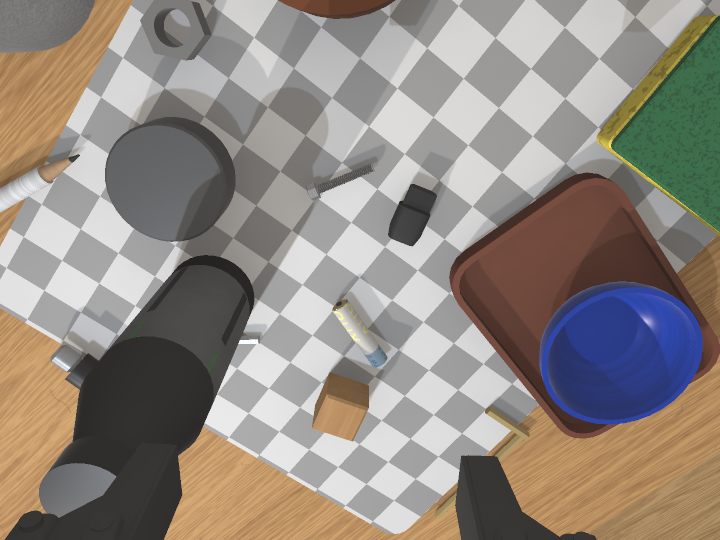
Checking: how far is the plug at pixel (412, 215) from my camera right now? Close to 29 centimetres.
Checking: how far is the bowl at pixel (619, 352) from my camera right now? Close to 33 centimetres.
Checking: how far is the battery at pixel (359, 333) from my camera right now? Close to 32 centimetres.
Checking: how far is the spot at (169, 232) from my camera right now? Close to 29 centimetres.
